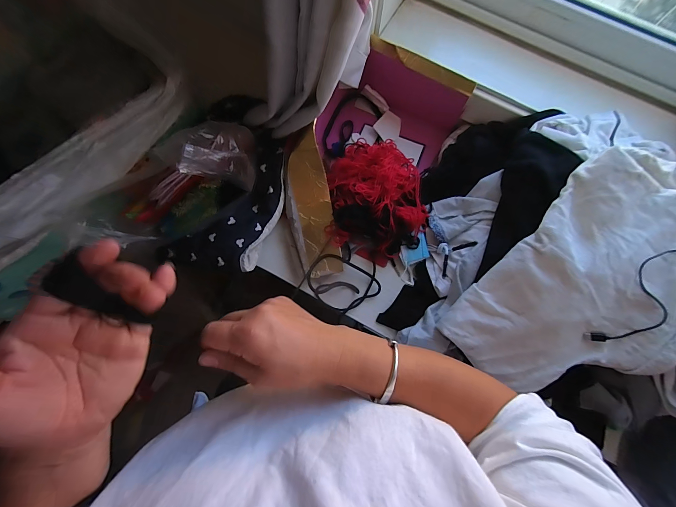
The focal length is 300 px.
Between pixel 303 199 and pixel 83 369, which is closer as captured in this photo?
pixel 83 369

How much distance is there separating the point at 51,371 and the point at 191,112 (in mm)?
531

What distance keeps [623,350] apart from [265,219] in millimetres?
548

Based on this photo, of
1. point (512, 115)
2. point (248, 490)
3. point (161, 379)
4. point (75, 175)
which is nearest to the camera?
point (248, 490)

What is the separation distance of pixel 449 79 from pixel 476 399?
0.491 metres

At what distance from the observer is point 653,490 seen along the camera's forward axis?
0.448 m

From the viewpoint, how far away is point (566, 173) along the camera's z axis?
41.5cm

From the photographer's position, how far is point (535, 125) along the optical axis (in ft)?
1.552

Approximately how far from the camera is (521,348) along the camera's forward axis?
0.414m

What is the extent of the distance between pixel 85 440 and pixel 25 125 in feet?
2.205

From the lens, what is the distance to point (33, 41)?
1.724 feet

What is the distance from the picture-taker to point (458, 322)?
452 mm

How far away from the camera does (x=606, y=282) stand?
0.374m

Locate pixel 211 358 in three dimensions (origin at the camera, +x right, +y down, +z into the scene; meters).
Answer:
(-0.107, 0.090, 0.256)

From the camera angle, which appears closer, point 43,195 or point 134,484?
point 134,484

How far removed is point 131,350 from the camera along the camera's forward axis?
219 millimetres

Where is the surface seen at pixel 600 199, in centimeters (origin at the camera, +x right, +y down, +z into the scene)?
(32.9, -6.7, 37.7)

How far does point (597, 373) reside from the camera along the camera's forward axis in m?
0.476

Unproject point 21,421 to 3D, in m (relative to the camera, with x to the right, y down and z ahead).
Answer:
(-0.190, 0.101, 0.181)

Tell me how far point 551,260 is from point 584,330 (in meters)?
0.106

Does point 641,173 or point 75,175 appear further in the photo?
point 75,175

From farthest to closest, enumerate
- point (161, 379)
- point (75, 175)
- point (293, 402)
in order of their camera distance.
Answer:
point (161, 379), point (75, 175), point (293, 402)

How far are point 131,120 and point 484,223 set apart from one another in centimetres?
56.5
